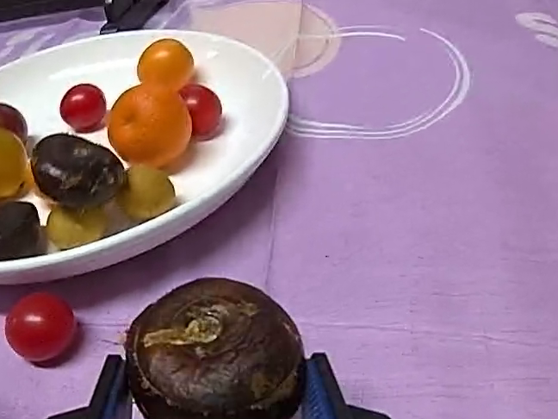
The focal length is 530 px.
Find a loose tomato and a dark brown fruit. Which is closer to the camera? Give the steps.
Loose tomato: at (40, 326), depth ≈ 19.8 cm
Dark brown fruit: at (215, 360), depth ≈ 10.8 cm
Comparison: 10.8 < 19.8
Closer to the camera: dark brown fruit
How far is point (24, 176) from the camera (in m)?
0.281
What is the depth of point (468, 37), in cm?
35.1
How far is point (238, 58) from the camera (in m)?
0.334
